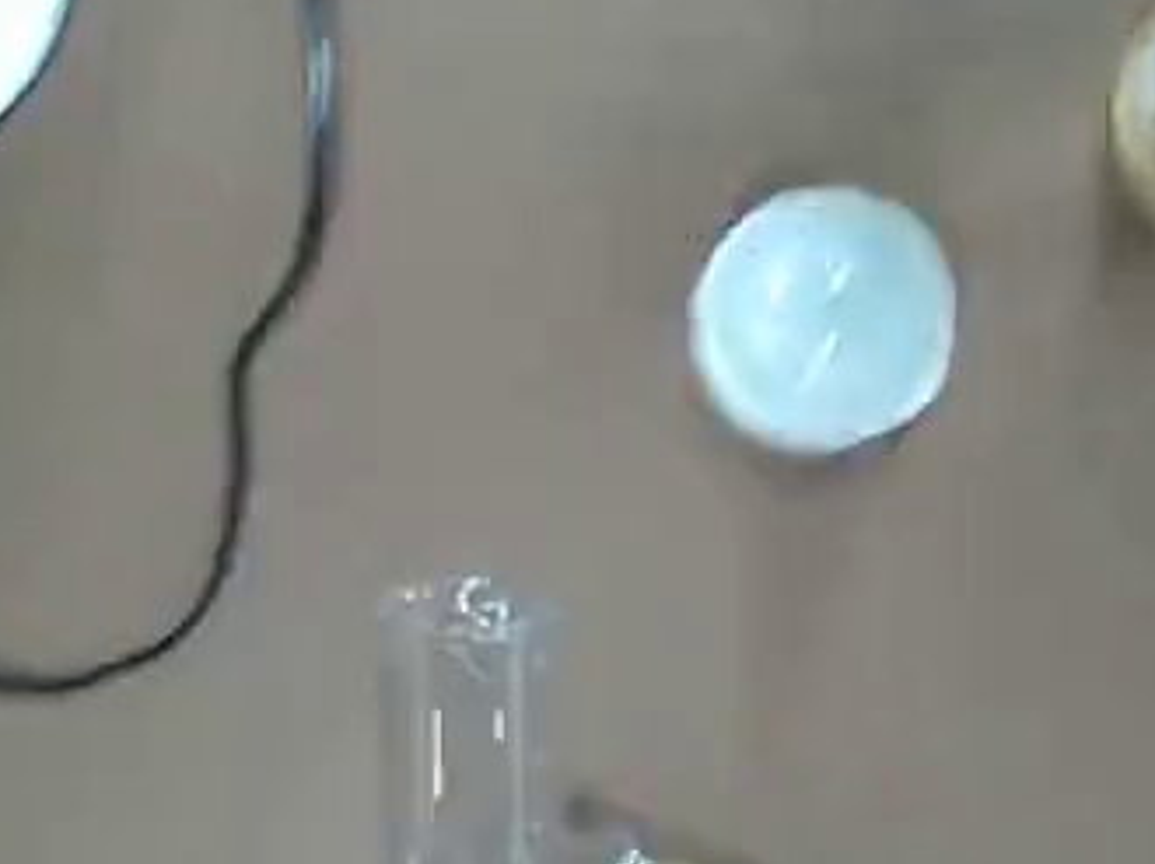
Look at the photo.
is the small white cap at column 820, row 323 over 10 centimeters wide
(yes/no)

No.

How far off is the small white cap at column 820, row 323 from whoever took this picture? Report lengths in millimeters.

360 millimeters.

